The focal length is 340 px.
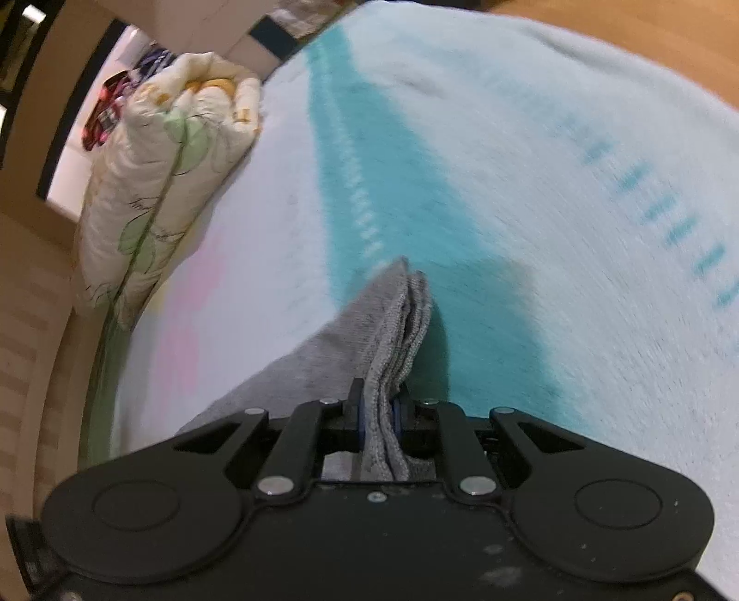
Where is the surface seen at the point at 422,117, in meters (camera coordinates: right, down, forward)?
(0.034, -0.137, 0.207)

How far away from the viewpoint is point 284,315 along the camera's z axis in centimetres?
22.7

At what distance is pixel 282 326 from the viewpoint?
0.224 m

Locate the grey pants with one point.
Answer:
(393, 323)

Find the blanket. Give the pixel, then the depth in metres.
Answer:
(407,175), 0.195 metres

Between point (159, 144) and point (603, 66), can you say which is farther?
point (159, 144)

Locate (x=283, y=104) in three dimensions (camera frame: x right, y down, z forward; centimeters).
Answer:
(-13.7, -32.8, 44.6)

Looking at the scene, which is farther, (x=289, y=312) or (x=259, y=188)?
(x=259, y=188)

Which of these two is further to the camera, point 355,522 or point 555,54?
point 555,54

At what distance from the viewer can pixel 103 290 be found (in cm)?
62.6

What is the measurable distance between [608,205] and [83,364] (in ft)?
4.305

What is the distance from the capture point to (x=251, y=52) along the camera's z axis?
65.7 cm

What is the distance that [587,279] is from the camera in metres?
0.115

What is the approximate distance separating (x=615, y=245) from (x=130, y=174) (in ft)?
2.160

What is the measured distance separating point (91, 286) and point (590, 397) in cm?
87.9

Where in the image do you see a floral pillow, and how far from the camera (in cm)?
[153,184], 49.6 cm

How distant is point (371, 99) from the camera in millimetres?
264

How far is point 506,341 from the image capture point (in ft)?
0.423

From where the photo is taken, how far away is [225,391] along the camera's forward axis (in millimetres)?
248

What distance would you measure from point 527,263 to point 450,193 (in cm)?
6.1
